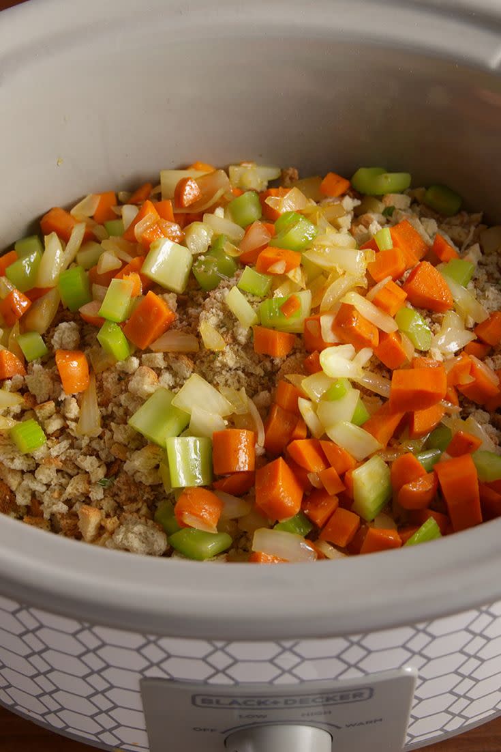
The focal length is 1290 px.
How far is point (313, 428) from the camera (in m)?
0.505
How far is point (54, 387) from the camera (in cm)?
53.6
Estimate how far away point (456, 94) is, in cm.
56.8
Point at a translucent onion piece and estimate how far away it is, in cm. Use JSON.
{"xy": [89, 411], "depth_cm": 52.5}
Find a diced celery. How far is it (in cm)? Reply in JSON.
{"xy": [371, 488], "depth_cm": 49.4}
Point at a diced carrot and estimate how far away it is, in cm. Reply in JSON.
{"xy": [461, 490], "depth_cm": 49.1}
